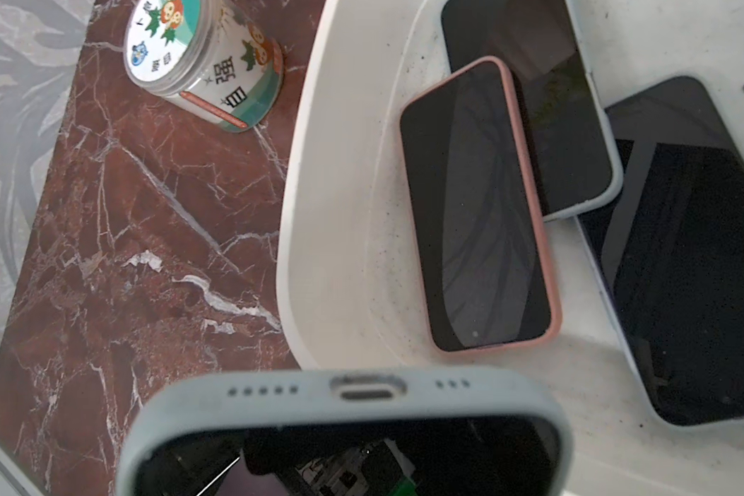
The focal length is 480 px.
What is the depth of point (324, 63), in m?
0.263
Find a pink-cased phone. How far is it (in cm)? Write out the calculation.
Pixel: (480, 208)
Edges: (449, 77), (499, 345)
Apparent span = √((499 - 449)² + (345 - 77)²) = 273 px
Physical span ≈ 14.6 cm
Depth = focal length × physical span / apparent span = 480 × 14.6 / 273 = 25.7 cm
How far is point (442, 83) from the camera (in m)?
0.285
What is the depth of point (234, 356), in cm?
36.6
